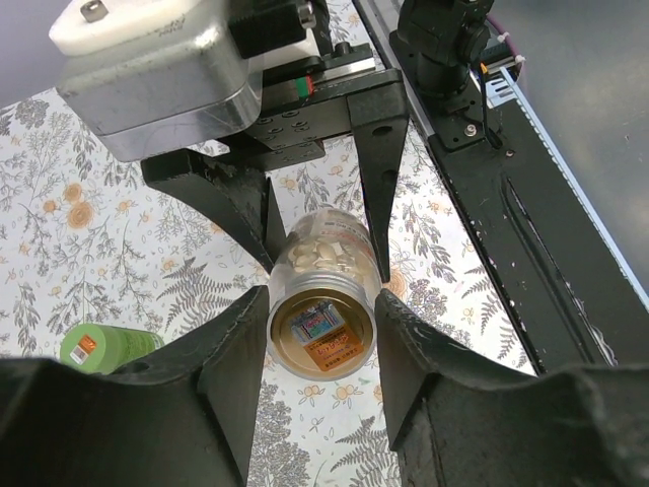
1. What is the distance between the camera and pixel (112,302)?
~50 centimetres
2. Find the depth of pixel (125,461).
~5 centimetres
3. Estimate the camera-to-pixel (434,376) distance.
~7 centimetres
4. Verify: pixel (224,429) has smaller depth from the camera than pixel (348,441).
yes
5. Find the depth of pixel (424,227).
~47 centimetres
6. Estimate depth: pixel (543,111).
~48 centimetres
